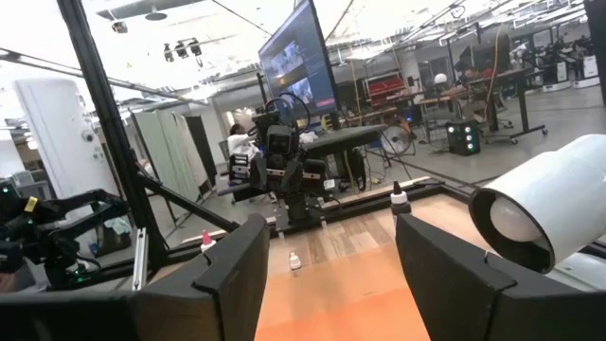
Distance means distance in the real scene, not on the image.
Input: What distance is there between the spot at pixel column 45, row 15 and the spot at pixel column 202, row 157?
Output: 105.3 inches.
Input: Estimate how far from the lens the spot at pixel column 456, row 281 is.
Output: 2.8 inches.
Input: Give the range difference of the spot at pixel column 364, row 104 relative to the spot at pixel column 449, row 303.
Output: 188.9 inches.
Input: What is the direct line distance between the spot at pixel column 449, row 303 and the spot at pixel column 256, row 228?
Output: 2.2 inches.
